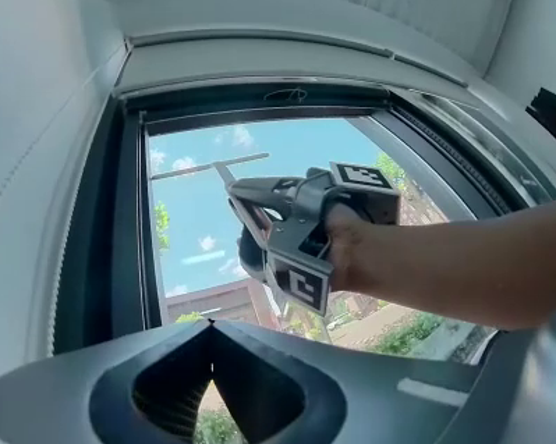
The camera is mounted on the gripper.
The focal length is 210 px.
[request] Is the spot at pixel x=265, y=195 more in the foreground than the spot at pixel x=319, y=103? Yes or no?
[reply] yes
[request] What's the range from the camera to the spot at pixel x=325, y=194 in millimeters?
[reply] 207 millimetres
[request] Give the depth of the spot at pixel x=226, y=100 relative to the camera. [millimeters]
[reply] 418 millimetres
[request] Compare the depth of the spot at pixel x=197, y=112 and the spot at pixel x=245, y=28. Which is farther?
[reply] the spot at pixel x=245, y=28
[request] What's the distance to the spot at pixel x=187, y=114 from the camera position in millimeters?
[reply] 380 millimetres
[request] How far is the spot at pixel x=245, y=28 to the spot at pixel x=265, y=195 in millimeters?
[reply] 1084 millimetres
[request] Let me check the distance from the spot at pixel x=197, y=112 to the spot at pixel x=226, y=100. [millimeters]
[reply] 73 millimetres
